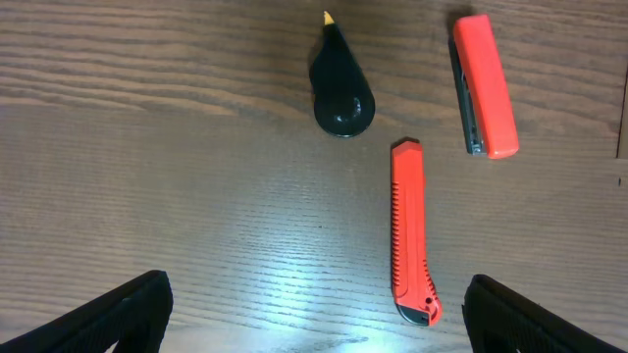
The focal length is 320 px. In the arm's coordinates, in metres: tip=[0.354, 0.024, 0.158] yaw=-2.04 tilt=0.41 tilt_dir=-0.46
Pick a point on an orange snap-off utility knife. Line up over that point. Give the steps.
Orange snap-off utility knife: pixel (417, 300)
Where the gripper would land: (315, 207)
Gap right in the picture: about 0.082 m
Gap up in the picture: about -0.072 m
Picture right, in the arm's axes = (cos(yaw), sin(yaw)) = (cos(-2.04), sin(-2.04)) = (-0.452, -0.892)
Picture up, in the arm's axes = (-sin(yaw), cos(yaw)) = (0.892, -0.452)
Move = gap right * picture right + gap up * picture up = 0.082 * (-0.452, -0.892) + (-0.072) * (0.892, -0.452) = (-0.101, -0.041) m
Goal = tip + move = (0.354, 0.024) + (-0.101, -0.041) = (0.253, -0.017) m
Distance to move = sqrt((-0.101)^2 + (-0.041)^2) = 0.109 m
Lined up already (within 0.02 m)? 0.109 >= 0.02, so no
